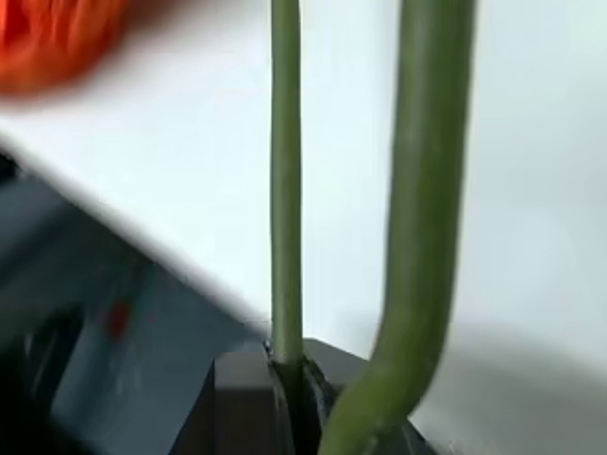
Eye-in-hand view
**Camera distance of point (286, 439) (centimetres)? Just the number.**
7.0

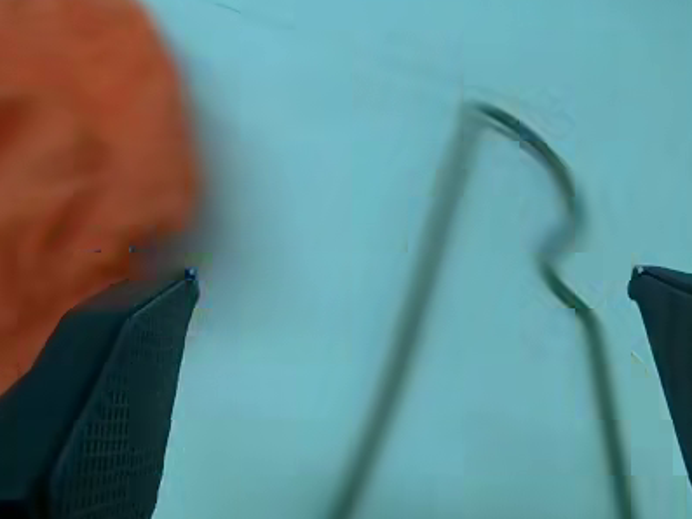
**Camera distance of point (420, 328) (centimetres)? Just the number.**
22.1

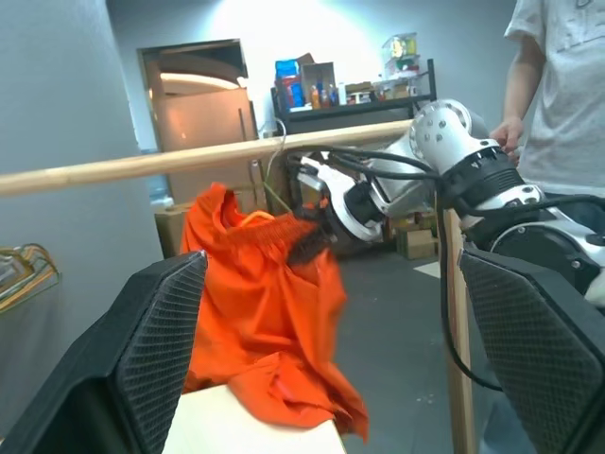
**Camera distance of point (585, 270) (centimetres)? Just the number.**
22.7

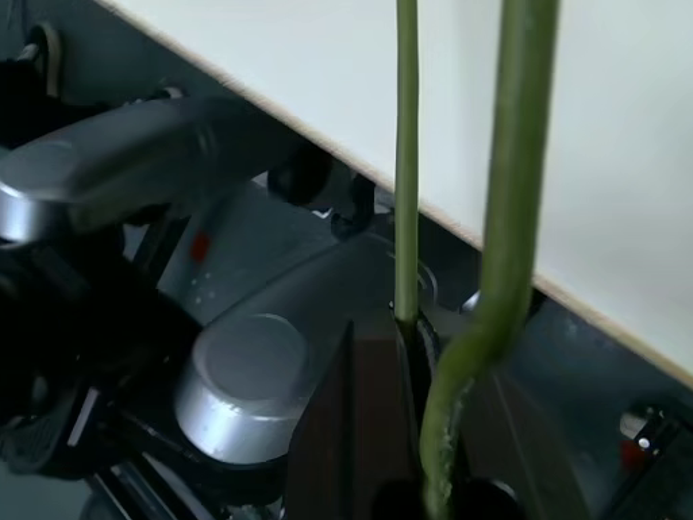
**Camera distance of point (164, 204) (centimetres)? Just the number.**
46.2

